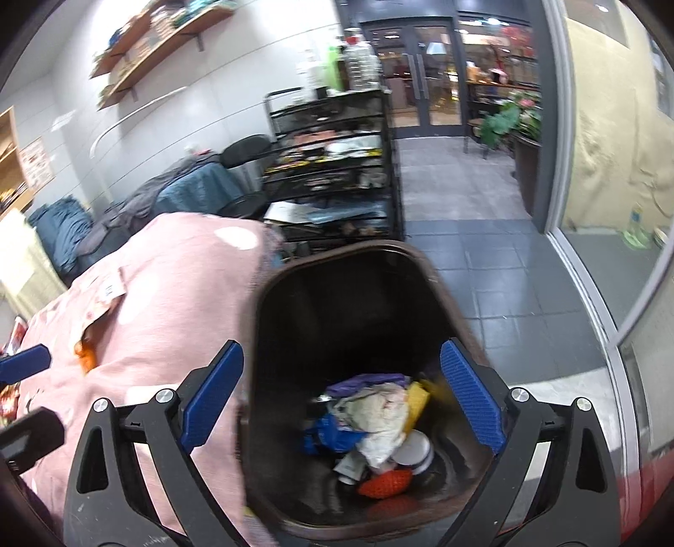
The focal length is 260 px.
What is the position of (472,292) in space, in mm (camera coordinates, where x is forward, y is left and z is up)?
(1044, -574, -91)

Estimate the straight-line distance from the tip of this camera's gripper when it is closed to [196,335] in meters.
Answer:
0.166

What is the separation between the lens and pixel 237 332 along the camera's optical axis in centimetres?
25.8

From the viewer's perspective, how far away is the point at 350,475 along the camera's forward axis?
31.9 cm

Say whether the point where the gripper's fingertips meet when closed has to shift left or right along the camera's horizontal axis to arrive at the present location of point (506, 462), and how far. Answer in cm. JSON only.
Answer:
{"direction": "right", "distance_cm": 3.9}

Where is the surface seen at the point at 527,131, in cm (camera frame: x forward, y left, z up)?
(134.9, -138.5, 105.4)

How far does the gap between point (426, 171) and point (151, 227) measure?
2586 mm

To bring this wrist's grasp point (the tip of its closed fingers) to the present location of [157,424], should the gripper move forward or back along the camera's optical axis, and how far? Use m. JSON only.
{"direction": "back", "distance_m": 0.078}

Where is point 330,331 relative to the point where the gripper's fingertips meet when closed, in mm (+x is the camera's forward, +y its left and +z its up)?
(264, 19, -56)

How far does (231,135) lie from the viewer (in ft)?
3.944

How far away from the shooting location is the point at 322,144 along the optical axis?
589mm

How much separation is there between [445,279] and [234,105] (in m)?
1.398

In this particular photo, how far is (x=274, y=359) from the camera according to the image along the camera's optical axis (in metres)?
0.280

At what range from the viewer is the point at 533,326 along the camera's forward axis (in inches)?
32.31

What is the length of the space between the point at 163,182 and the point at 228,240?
881mm

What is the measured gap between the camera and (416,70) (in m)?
2.970

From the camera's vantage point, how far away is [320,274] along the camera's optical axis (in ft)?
1.098

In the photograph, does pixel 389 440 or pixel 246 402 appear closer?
pixel 246 402

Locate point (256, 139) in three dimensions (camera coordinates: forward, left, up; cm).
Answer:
(110.4, 42.0, 64.8)

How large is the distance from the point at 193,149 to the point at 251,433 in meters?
1.641

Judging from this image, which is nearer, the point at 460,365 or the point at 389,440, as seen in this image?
the point at 460,365

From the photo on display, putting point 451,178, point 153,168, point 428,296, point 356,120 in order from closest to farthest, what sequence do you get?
point 428,296
point 356,120
point 153,168
point 451,178

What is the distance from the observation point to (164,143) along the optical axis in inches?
49.97

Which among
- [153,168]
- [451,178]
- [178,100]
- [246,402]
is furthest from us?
[451,178]

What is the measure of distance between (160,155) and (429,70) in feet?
12.498

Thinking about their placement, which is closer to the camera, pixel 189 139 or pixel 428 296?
pixel 428 296

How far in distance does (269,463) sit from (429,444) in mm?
269
